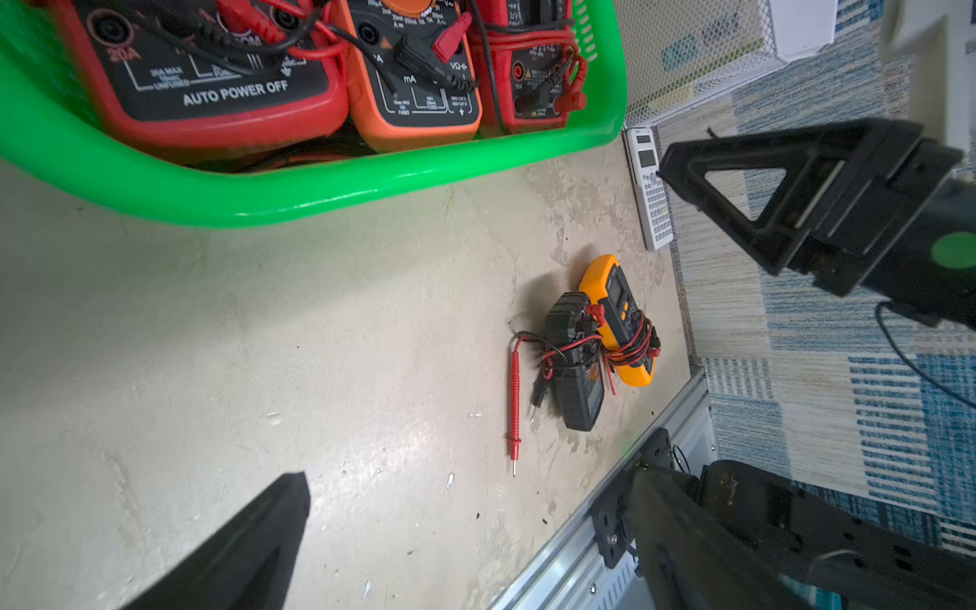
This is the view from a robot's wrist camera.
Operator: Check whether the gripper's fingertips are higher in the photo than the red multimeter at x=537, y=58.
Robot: no
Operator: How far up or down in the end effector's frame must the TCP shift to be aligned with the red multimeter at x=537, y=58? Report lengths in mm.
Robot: 118 millimeters up
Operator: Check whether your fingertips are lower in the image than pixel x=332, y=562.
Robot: no
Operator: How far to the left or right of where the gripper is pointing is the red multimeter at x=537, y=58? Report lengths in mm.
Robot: 43 millimeters to the right
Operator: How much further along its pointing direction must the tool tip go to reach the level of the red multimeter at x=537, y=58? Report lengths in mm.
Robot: 205 millimeters
